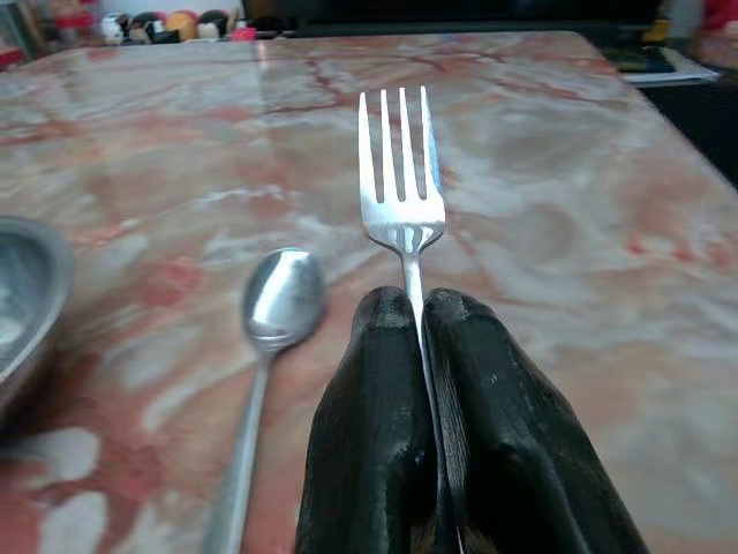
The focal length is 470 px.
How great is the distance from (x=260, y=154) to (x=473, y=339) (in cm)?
35.6

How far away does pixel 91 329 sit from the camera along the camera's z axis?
0.764ft

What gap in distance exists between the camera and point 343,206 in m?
0.316

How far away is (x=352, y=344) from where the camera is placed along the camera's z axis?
0.078 m

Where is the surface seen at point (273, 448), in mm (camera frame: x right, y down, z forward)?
(-36, 66, 175)

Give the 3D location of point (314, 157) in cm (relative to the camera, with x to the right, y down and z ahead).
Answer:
(-4.5, -9.4, 38.2)

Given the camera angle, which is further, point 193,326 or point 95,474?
point 193,326

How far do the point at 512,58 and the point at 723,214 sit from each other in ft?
1.287

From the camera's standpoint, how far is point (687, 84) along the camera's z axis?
3.032 ft

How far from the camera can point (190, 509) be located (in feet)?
0.521

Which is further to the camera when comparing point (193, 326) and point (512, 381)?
point (193, 326)

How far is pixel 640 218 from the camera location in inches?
11.20

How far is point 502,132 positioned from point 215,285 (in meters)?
0.279

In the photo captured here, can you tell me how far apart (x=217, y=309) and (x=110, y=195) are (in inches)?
7.06

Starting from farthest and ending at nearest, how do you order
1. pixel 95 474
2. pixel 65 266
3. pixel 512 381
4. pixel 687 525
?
pixel 65 266, pixel 95 474, pixel 687 525, pixel 512 381

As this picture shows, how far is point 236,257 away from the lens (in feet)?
0.904

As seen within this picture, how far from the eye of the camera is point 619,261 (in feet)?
0.826
